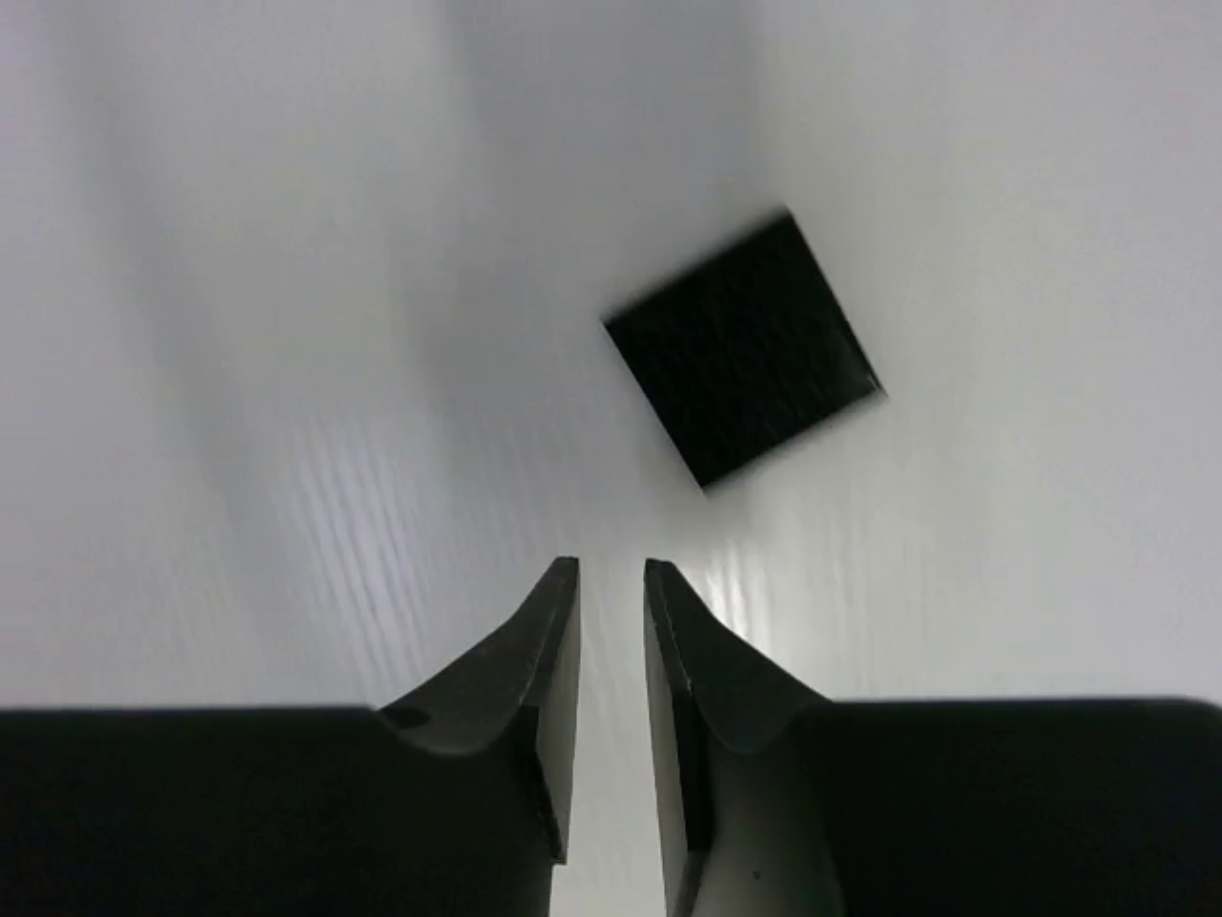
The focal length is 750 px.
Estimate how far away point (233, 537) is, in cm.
18.7
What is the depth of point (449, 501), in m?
0.182
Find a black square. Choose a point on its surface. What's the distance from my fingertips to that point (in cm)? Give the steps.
Where the fingertips would meet: at (610, 577), depth ≈ 14.9 cm
Black square: at (745, 354), depth ≈ 17.0 cm
Ahead = object depth - fingertip depth = 17.0 - 14.9 = 2.1 cm
Right of the fingertips ≈ 3.0 cm
Down from the fingertips ≈ -4.7 cm
Distance = sqrt(ahead^2 + right^2 + down^2) = sqrt(2.1^2 + 3.0^2 + (-4.7)^2) = 6.0 cm
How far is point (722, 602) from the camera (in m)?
0.187
